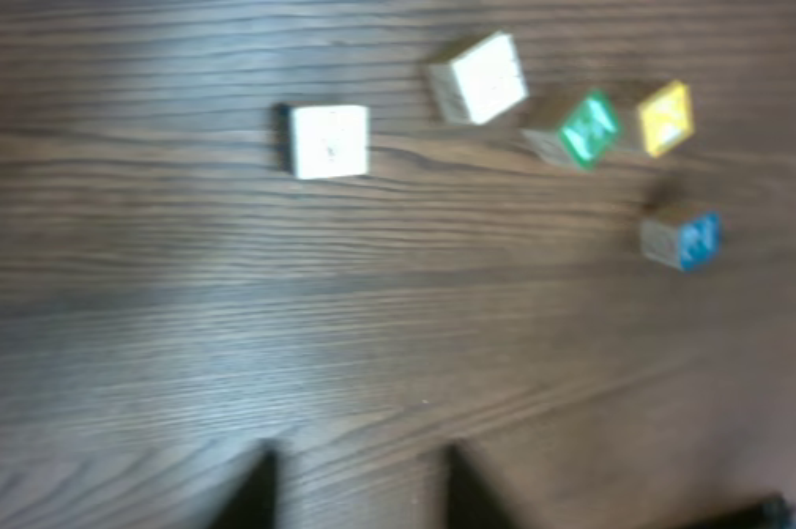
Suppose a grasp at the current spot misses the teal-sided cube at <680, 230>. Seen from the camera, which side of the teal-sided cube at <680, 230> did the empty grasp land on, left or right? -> Left
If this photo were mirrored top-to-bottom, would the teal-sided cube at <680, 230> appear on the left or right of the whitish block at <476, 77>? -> Right
